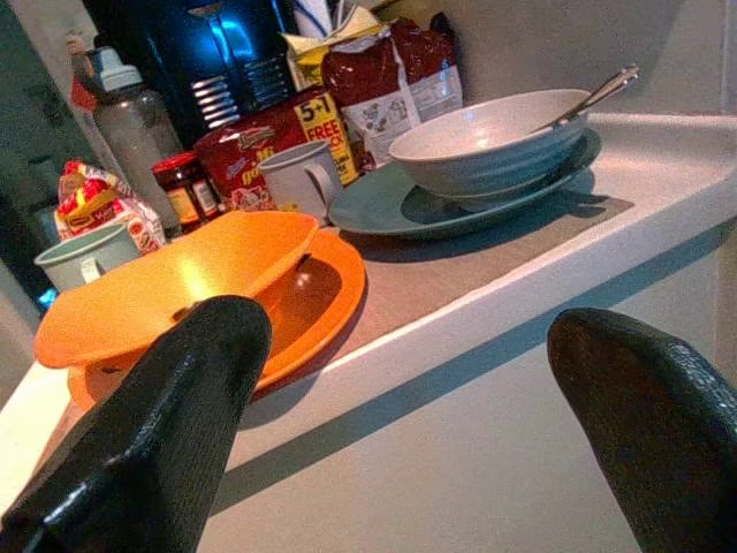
the surface at x=195, y=357 ↔ the surface at x=372, y=338 distance: 209 mm
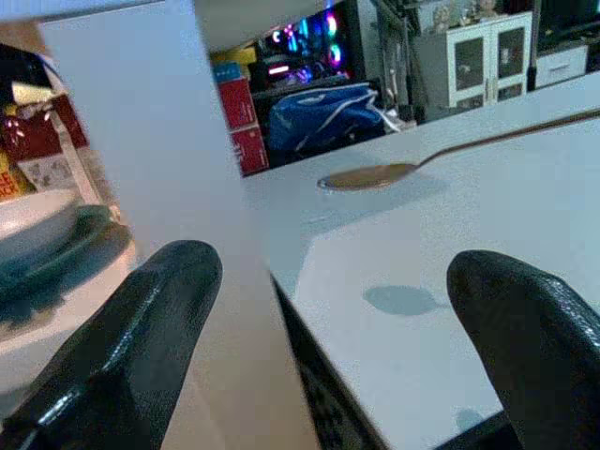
the surface at x=435, y=198 ↔ the surface at x=197, y=67 distance: 377 mm
